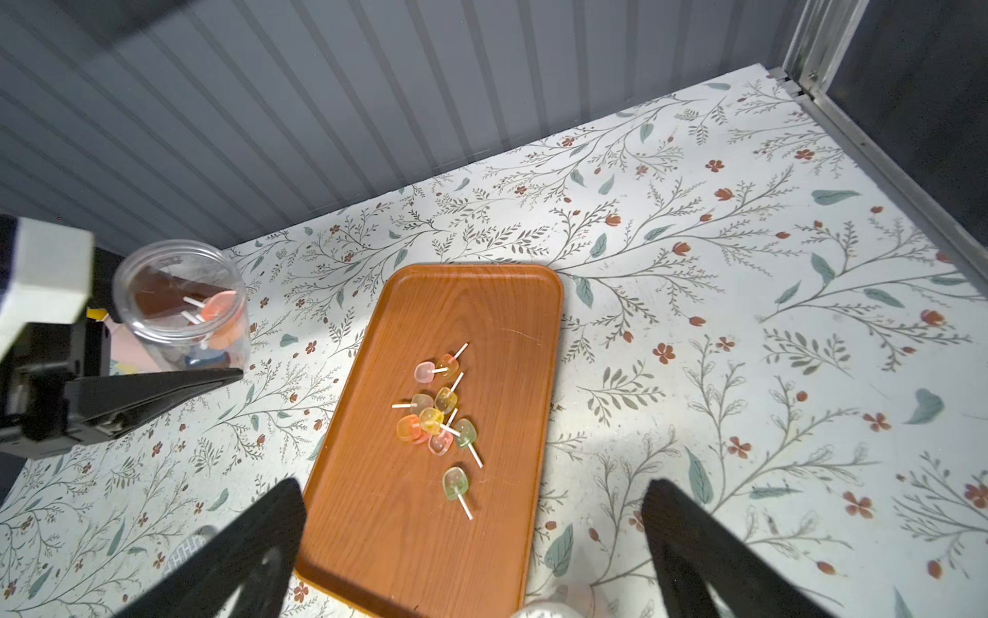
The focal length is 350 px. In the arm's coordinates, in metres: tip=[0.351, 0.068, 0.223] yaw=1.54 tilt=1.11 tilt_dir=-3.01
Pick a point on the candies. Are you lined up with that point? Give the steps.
Candies: at (218, 309)
Spot straight below the gripper: (568, 542)
Offset right in the image ≈ -0.154 m
Offset up in the image ≈ 0.094 m
Image right, in the arm's axes = (cos(yaw), sin(yaw)) = (cos(1.54), sin(1.54)) = (0.031, 1.000)
Image up, in the arm's axes = (-sin(yaw), cos(yaw)) = (-1.000, 0.031)
Move = offset right * image right + offset up * image up = -0.154 * (0.031, 1.000) + 0.094 * (-1.000, 0.031) = (-0.099, -0.151) m
Target = tip + move = (0.351, 0.068) + (-0.099, -0.151) = (0.252, -0.083) m
Length of the move = sqrt((-0.099)^2 + (-0.151)^2) = 0.181 m
Lined up (within 0.02 m)? 0.181 >= 0.02, so no
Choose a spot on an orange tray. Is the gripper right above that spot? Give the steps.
Orange tray: at (482, 273)
Spot straight below the gripper: (568, 542)
Offset right in the image ≈ -0.062 m
Offset up in the image ≈ 0.244 m
Image right, in the arm's axes = (cos(yaw), sin(yaw)) = (cos(1.54), sin(1.54)) = (0.031, 1.000)
Image up, in the arm's axes = (-sin(yaw), cos(yaw)) = (-1.000, 0.031)
Move = offset right * image right + offset up * image up = -0.062 * (0.031, 1.000) + 0.244 * (-1.000, 0.031) = (-0.246, -0.054) m
Target = tip + move = (0.351, 0.068) + (-0.246, -0.054) = (0.105, 0.014) m
Length of the move = sqrt((-0.246)^2 + (-0.054)^2) = 0.252 m
Lined up (within 0.02 m)? 0.252 >= 0.02, so no
